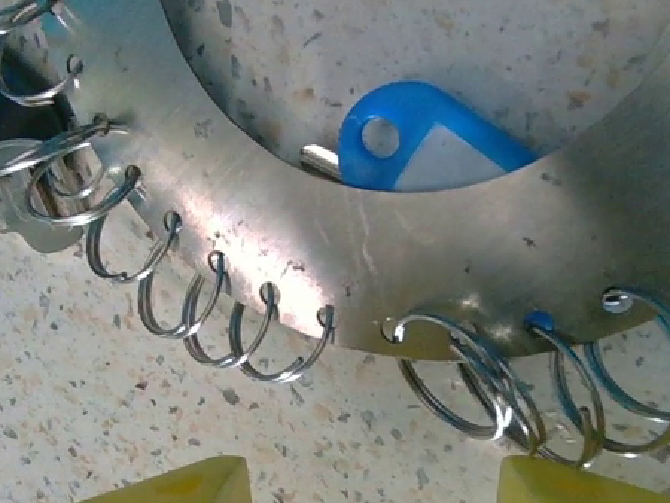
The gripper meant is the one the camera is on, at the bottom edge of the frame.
Question: Under 3 inches from my fingertips to the blue-tagged key located at 410,139? (yes/no)
Answer: yes

